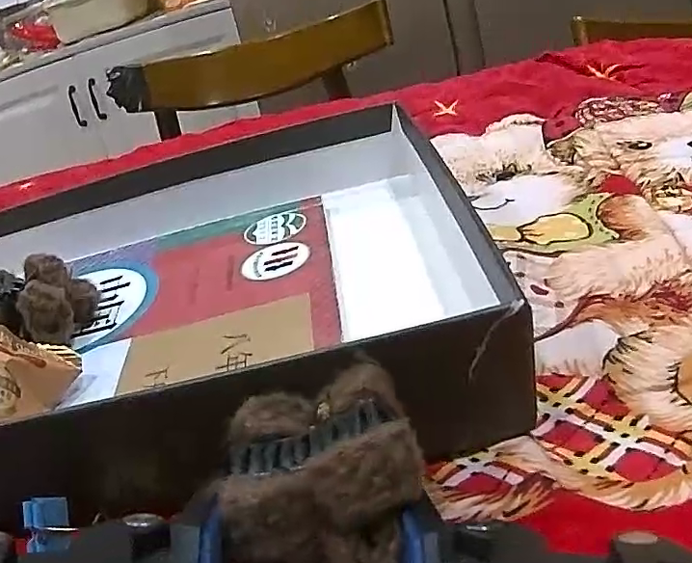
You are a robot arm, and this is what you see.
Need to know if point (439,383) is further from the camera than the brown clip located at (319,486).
yes

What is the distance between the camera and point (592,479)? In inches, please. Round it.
7 in

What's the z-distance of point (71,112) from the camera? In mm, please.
1695 mm

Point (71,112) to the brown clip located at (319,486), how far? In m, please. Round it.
1.78 m

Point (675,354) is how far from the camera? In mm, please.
201 mm

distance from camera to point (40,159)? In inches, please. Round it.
69 in

